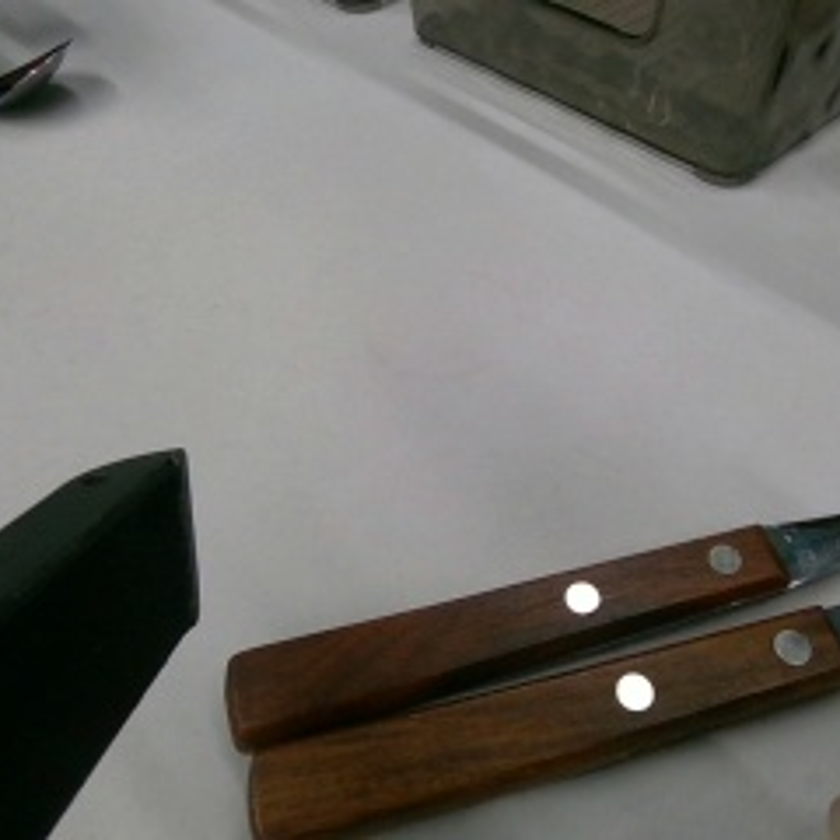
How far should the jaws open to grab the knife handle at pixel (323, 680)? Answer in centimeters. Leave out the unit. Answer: 1.3
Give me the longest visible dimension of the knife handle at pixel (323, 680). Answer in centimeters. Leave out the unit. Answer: 9.6
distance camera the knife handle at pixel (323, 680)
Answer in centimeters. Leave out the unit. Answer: 12.2
